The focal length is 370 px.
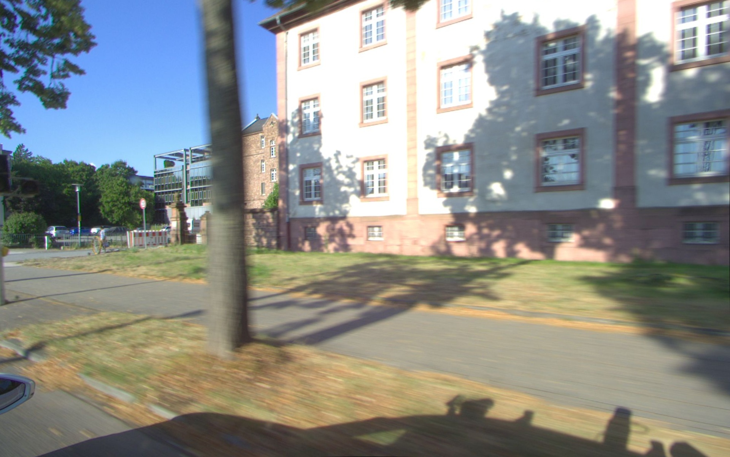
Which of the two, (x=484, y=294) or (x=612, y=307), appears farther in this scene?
(x=484, y=294)

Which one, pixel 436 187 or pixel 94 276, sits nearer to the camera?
pixel 94 276

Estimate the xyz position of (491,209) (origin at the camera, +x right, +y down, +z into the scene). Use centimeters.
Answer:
(482, -95, 1432)

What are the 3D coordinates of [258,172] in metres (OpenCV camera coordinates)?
(-18.76, -10.65, 65.57)

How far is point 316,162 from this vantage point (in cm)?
1874

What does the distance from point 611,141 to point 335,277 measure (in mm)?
10138

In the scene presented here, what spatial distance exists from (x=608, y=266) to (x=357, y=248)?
10.1 meters

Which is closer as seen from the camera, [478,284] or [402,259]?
[478,284]

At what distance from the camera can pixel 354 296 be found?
705 cm

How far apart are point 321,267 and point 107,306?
16.7ft

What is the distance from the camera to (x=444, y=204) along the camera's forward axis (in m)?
15.3

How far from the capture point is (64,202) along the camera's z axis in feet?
245

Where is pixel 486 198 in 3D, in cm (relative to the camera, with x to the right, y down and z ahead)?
(465, -137, 1440)

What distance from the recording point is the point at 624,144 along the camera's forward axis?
12.0m

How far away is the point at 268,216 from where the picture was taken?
66.7 ft

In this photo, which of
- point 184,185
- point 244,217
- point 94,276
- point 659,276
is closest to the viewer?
point 244,217

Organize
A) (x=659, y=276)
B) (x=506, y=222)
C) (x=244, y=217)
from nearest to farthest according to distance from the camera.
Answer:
(x=244, y=217), (x=659, y=276), (x=506, y=222)

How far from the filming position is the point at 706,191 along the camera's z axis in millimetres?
11019

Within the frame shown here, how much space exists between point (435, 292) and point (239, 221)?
178 inches

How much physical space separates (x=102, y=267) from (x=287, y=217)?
8.81 meters

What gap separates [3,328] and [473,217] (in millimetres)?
13367

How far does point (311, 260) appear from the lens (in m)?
13.0

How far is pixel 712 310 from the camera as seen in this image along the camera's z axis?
5.15 metres
